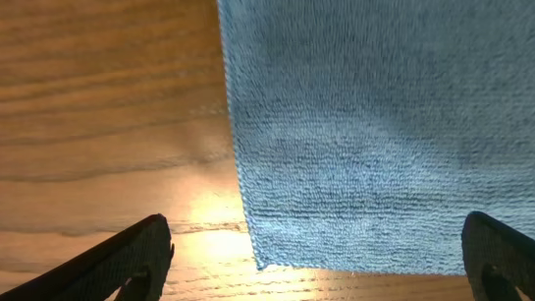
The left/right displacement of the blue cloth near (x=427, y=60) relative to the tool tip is 4 cm to the right.
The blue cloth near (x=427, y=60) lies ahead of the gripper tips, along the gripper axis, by 4 cm.
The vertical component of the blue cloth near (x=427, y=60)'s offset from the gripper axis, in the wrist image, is 4 cm up.
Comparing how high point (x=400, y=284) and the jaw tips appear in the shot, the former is lower.
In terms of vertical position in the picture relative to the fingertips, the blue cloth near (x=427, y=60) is further up.
